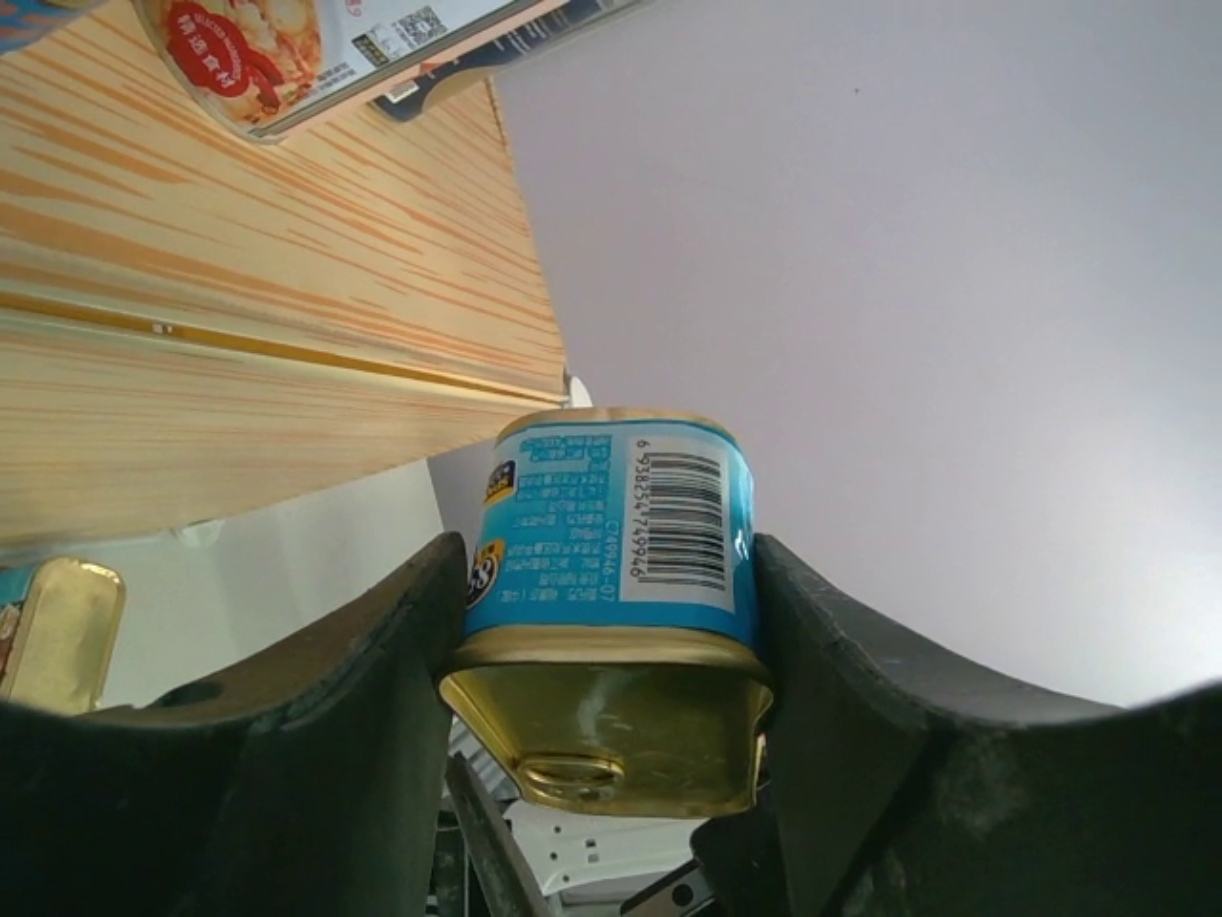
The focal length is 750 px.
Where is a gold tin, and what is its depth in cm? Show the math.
Location: (608, 721)
Endpoints: (462, 714), (759, 725)
Apparent span = sqrt((759 - 462)**2 + (725 - 714)**2) = 297 px
Actual span ~ 5.0 cm
Distance = focal length * actual span / apparent span = 750 * 5.0 / 297 = 12.6 cm
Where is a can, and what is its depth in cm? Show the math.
Location: (604, 673)
Endpoints: (469, 607), (757, 616)
Apparent span = sqrt((757 - 469)**2 + (616 - 607)**2) = 288 px
Actual span ~ 4.5 cm
Distance = focal length * actual span / apparent span = 750 * 4.5 / 288 = 11.7 cm
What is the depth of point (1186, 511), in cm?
71.1
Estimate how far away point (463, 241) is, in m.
0.37
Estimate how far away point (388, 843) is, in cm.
8.9
